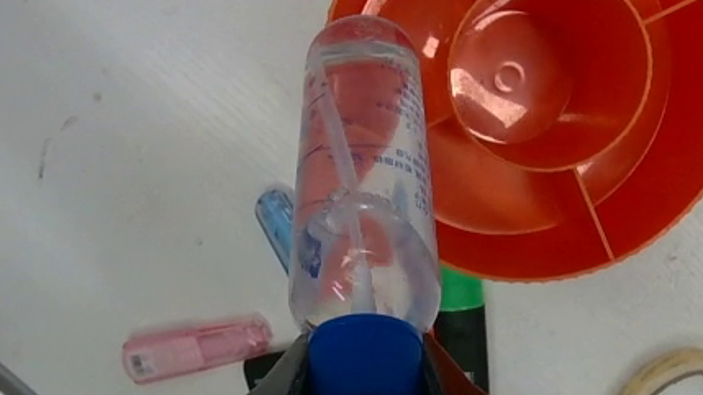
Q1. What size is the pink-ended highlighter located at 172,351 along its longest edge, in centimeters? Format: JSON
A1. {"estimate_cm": 8.5}

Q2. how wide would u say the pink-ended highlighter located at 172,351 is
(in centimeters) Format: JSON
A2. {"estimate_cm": 2.6}

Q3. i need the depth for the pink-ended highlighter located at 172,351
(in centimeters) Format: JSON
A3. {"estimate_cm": 35.5}

